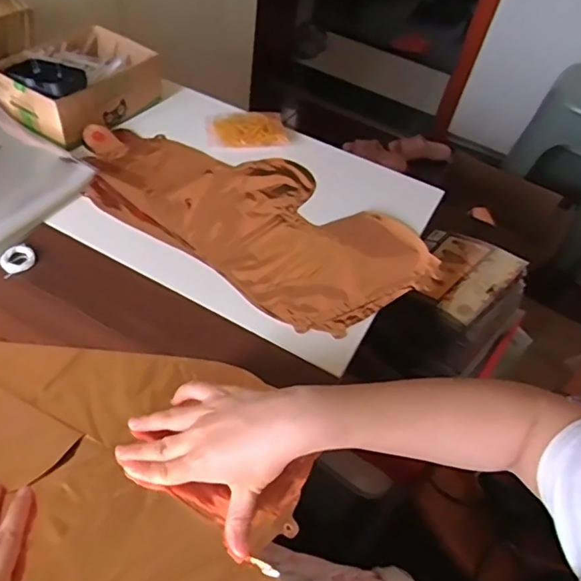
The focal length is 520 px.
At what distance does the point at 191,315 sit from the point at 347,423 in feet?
0.683

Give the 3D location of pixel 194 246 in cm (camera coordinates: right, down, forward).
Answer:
(-10.6, -4.9, 57.4)

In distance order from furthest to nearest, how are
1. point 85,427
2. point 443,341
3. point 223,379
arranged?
point 443,341 → point 223,379 → point 85,427

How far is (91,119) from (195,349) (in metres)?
0.358

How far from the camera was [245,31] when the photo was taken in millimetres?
1290

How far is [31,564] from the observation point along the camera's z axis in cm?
35.7

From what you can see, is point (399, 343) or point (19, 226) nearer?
point (19, 226)

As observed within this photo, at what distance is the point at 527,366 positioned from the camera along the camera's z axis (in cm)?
143.0

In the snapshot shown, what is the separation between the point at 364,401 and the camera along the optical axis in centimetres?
39.0

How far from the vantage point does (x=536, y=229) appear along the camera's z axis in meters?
1.689

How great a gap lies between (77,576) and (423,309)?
0.587 meters

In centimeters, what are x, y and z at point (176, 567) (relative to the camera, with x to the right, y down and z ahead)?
(-8.2, 20.0, 37.5)

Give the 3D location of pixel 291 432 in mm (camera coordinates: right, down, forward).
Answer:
(0, 100, 370)

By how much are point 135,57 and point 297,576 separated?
0.679 m

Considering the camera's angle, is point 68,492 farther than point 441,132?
No

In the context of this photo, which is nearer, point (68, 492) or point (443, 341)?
point (68, 492)

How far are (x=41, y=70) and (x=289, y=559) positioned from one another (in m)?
0.652

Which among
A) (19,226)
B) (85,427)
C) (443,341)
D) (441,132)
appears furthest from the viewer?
(441,132)

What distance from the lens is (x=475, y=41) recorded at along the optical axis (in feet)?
6.246

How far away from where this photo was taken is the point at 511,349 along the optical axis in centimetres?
137.0

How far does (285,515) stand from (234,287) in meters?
0.231

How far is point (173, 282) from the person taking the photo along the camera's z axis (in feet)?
1.784

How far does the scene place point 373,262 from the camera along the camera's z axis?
601mm
